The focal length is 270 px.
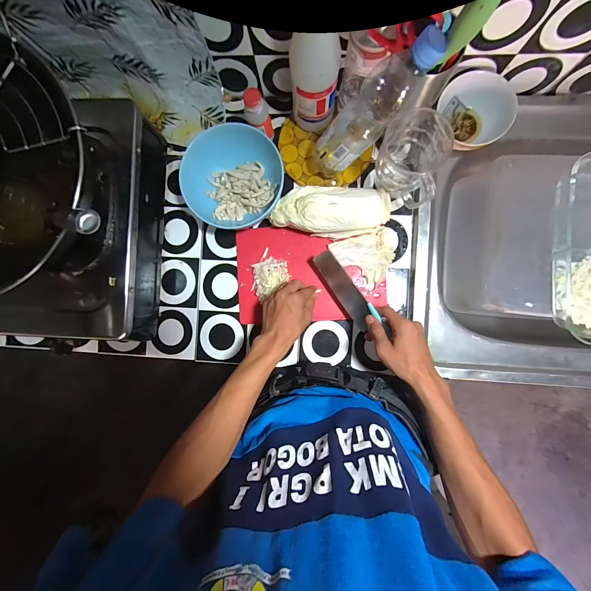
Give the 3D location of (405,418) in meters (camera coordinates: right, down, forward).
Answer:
(0.157, 0.175, 0.386)

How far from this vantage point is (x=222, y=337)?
0.528 m

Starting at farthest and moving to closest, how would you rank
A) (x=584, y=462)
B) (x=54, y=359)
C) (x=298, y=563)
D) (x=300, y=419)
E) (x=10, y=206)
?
(x=54, y=359), (x=584, y=462), (x=10, y=206), (x=300, y=419), (x=298, y=563)

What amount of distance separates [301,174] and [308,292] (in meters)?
0.232

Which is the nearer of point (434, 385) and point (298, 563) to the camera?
point (298, 563)

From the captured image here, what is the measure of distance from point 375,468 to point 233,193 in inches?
18.00

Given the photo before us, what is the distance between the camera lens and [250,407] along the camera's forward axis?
0.374m

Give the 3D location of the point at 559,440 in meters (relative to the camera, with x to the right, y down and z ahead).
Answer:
(1.179, 0.648, 1.209)

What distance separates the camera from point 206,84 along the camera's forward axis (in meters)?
0.483

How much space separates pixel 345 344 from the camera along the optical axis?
0.506 meters

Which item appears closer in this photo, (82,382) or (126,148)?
(126,148)

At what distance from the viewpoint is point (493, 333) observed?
23.00 inches

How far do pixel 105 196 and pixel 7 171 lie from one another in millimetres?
126

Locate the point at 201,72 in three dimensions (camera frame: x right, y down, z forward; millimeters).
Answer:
(-160, -381, 463)

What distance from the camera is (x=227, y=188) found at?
48.6 centimetres

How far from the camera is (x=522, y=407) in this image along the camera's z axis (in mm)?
1197

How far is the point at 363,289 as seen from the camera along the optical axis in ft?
1.640

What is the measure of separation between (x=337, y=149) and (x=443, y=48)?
0.165 meters

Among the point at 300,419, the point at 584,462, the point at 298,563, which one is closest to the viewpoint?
the point at 298,563

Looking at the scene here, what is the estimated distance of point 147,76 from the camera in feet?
1.564

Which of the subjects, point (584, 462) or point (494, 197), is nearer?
point (494, 197)

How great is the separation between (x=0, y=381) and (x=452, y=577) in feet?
6.247

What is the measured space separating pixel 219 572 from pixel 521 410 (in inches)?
58.73
